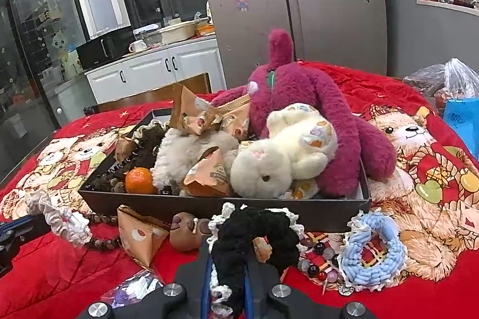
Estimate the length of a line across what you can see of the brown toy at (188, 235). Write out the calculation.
Actual size ≈ 3.3 cm
Edge pixels: (184, 252), (194, 216)
Size in the image = √((194 − 184)² + (252 − 216)²) = 37 px
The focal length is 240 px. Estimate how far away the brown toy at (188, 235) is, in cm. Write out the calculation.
Depth = focal length × actual size ÷ size in the image = 240 × 3.3 ÷ 37 = 21.4 cm
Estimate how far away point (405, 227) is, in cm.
17.4
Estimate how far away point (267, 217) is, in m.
0.113
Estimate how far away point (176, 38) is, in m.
1.598
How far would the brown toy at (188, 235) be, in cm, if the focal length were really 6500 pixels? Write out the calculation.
Depth = focal length × actual size ÷ size in the image = 6500 × 3.3 ÷ 37 = 579.7 cm
